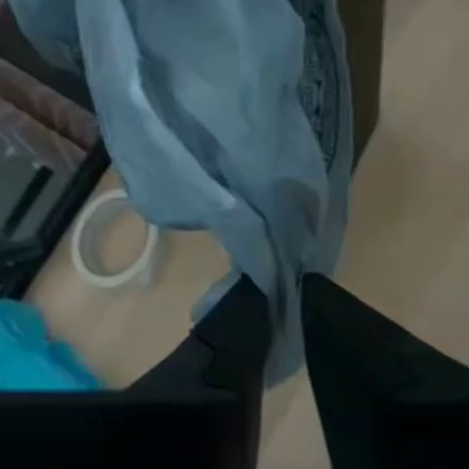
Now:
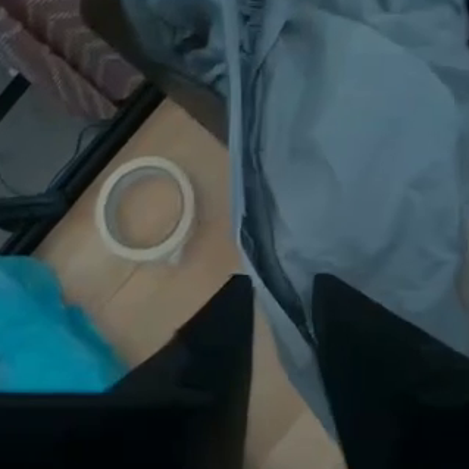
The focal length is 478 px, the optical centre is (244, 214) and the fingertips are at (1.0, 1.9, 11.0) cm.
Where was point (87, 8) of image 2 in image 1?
out of view
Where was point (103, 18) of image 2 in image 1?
[6, 44]
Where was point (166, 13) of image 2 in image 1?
[53, 25]
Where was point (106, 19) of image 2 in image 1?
[10, 46]
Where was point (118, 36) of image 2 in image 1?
[28, 60]
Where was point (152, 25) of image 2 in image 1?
[50, 43]
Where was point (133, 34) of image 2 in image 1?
[38, 55]
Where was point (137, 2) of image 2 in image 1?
[26, 19]
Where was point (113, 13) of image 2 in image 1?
[17, 39]
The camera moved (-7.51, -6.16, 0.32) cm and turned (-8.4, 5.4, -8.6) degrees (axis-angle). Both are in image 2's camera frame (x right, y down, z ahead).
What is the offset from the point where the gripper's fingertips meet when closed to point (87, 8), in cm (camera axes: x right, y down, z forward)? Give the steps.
In image 1: out of view, so can't triangulate
Depth by eye ≈ 24.4 cm
Right of the camera = (x − centre x) × depth / focal length = (87 − 244) × 24.4 / 478 = -8.0 cm
Down from the camera = (y − centre y) × depth / focal length = (8 − 214) × 24.4 / 478 = -10.5 cm
Offset = (right, down, depth) − fingertips = (-8.0, -10.5, 24.4) − (1.0, 1.9, 11.0) = (-9.0, -12.4, 13.4) cm
Between the fingers? no
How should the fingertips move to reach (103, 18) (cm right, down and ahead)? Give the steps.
In image 1: (6, 44)
Lens distortion: small
Corrected for the turn = (6, 44) rotated by (8.4, -5.4, 8.6) degrees = (-36, -95)
Disparity in x = -36 − 103 = -139 px
Pixels from centre = -36 − 244 = -280 px
Depth = (focal length × move right − pixels from centre × move ahead) / disparity = (478 × (-7.51) − (-280) × 0.32) / (-139) = (-3589.78 − (-89.6)) / (-139) = -3500.18 / (-139) = 25.2 cm
Right of the camera = (x − centre x) × depth / focal length = (103 − 244) × 25.2 / 478 = -7.4 cm
Down from the camera = (y − centre y) × depth / focal length = (18 − 214) × 25.2 / 478 = -10.3 cm
Offset = (right, down, depth) − fingertips = (-7.4, -10.3, 25.2) − (1.0, 1.9, 11.0) = (-8.4, -12.2, 14.2) cm
Between the fingers? no
